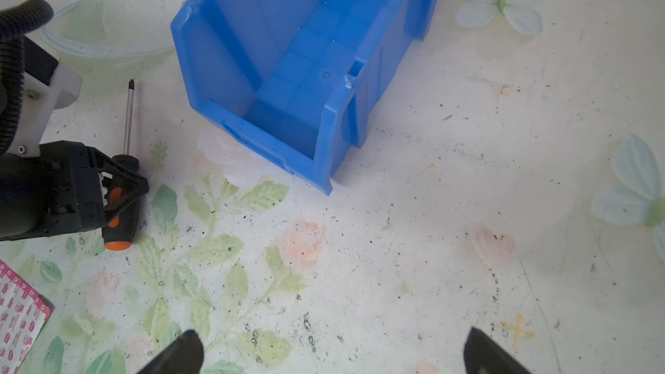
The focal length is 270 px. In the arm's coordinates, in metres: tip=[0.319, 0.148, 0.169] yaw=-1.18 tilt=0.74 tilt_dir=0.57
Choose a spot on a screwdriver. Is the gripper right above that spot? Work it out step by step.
Screwdriver: at (117, 231)
Spot straight below the gripper: (357, 292)
Error right in the picture ≈ -0.242 m
Error up in the picture ≈ 0.056 m
Picture right, in the arm's axes = (cos(yaw), sin(yaw)) = (cos(-1.18), sin(-1.18)) = (0.381, -0.925)
Picture up, in the arm's axes = (-sin(yaw), cos(yaw)) = (0.925, 0.381)
Move = error right * picture right + error up * picture up = -0.242 * (0.381, -0.925) + 0.056 * (0.925, 0.381) = (-0.040, 0.245) m
Target = tip + move = (0.319, 0.148) + (-0.040, 0.245) = (0.279, 0.393) m
Distance to move = sqrt((-0.040)^2 + 0.245^2) = 0.248 m
Lined up (within 0.02 m)? 0.248 >= 0.02, so no
